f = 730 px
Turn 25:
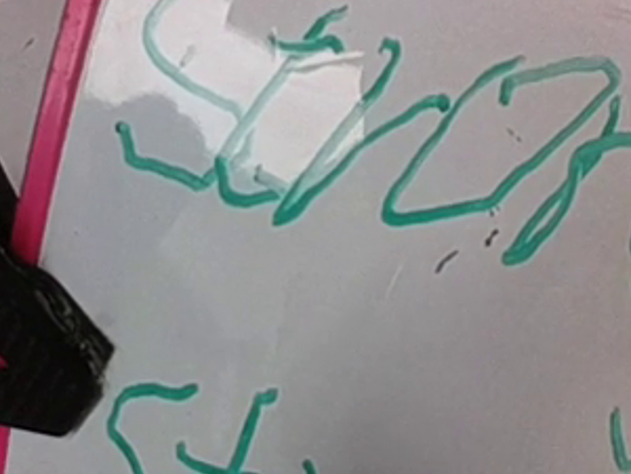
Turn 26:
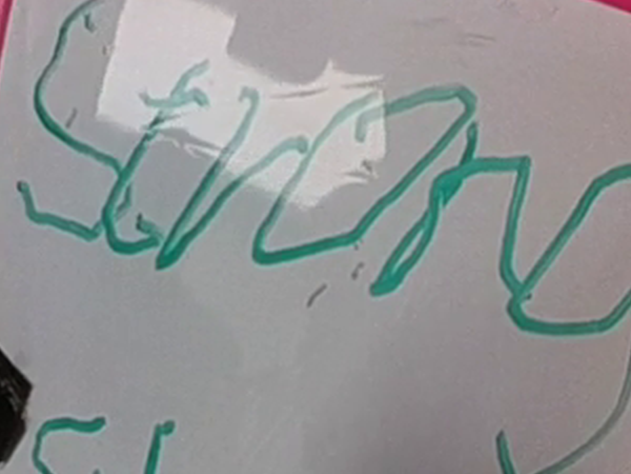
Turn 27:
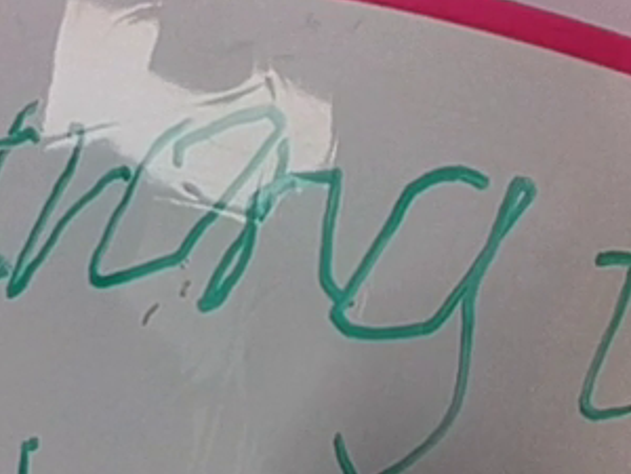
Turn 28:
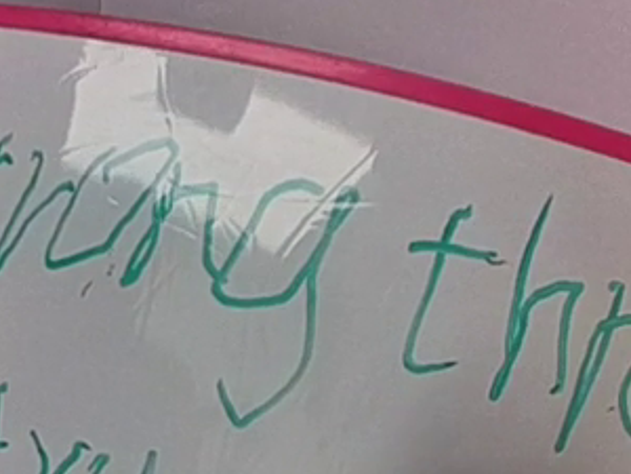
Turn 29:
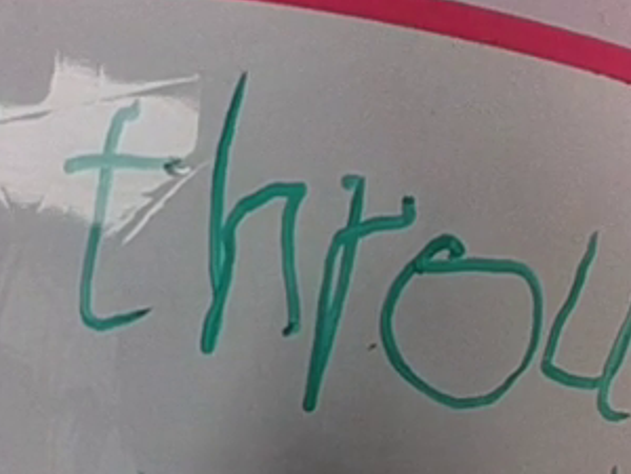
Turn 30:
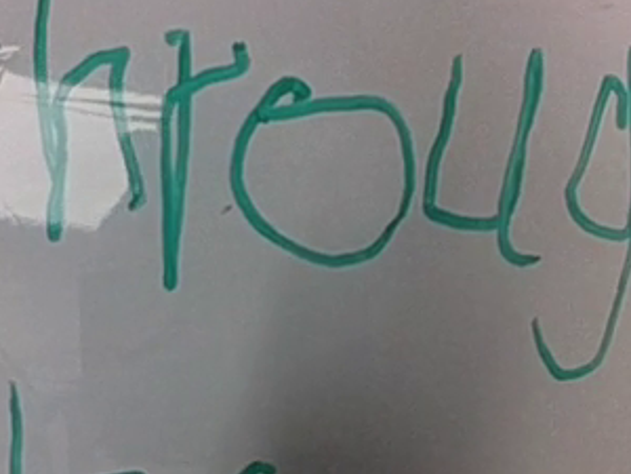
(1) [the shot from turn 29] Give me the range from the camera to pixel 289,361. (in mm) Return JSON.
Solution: {"result_mm": 124}
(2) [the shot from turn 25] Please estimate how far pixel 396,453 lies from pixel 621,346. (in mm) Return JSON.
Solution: {"result_mm": 43}
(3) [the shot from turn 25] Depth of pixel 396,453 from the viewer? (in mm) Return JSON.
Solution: {"result_mm": 123}
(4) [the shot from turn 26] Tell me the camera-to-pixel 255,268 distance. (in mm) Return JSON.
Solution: {"result_mm": 123}
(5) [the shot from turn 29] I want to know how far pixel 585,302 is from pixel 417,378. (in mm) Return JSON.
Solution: {"result_mm": 34}
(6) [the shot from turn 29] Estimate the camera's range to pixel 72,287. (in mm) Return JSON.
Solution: {"result_mm": 119}
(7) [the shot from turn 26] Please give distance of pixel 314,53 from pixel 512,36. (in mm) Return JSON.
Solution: {"result_mm": 32}
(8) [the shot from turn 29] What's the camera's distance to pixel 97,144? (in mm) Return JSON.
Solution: {"result_mm": 116}
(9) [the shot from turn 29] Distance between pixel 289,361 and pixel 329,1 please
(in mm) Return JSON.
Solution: {"result_mm": 61}
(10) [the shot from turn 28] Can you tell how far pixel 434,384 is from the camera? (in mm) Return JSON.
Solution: {"result_mm": 162}
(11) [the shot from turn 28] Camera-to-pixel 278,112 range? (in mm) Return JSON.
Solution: {"result_mm": 161}
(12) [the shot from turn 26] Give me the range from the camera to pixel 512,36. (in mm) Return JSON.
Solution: {"result_mm": 111}
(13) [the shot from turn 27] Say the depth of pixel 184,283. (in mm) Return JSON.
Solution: {"result_mm": 124}
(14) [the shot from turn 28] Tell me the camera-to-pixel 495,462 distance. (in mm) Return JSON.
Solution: {"result_mm": 161}
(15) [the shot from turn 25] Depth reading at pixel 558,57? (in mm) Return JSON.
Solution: {"result_mm": 109}
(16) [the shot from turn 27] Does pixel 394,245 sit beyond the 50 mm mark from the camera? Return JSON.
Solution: {"result": true}
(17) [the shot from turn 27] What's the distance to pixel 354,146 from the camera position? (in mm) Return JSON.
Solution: {"result_mm": 118}
